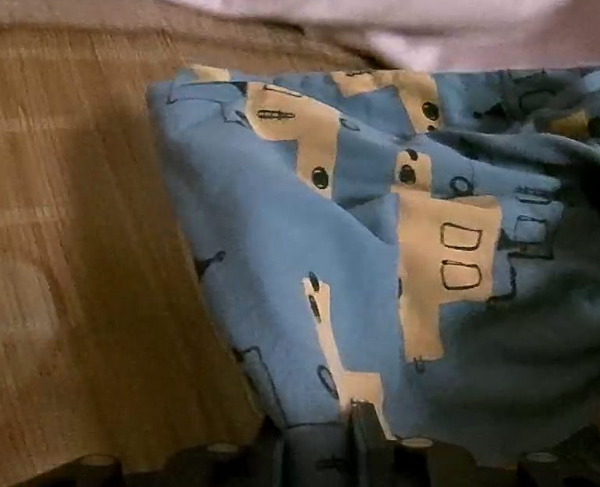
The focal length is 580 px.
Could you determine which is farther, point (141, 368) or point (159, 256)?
point (159, 256)

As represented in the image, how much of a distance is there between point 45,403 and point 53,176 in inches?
5.01

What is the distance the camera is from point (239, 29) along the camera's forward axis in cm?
46.4

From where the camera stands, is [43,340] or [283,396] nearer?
[283,396]

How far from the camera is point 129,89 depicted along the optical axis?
1.172 feet

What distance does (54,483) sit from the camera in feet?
0.27

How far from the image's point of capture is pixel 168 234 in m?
0.30

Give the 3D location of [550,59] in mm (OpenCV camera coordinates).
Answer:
(250, -190, 520)

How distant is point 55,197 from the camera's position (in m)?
0.28

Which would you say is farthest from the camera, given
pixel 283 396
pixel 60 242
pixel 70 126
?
pixel 70 126

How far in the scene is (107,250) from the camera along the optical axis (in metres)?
0.27

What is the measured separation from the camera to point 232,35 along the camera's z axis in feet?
1.49

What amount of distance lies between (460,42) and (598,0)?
0.15 metres

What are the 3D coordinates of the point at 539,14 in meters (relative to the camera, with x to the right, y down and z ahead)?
(0.233, -0.230, 0.498)

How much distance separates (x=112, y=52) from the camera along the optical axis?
1.216ft

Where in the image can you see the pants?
(390,241)

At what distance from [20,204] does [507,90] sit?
23.3cm

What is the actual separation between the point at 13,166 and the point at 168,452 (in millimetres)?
168
